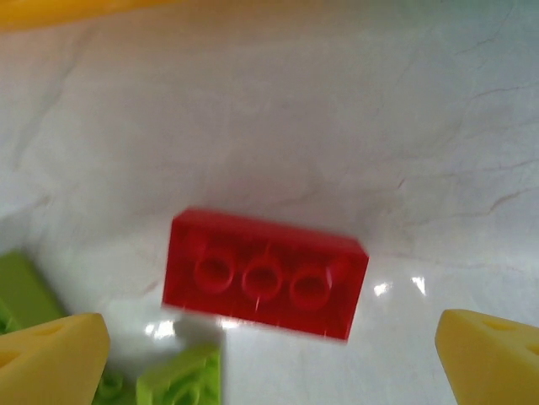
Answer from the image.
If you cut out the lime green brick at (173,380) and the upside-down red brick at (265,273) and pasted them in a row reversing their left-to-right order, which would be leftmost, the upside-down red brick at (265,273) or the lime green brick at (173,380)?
The upside-down red brick.
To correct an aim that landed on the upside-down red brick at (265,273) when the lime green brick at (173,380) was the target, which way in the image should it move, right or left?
Left.
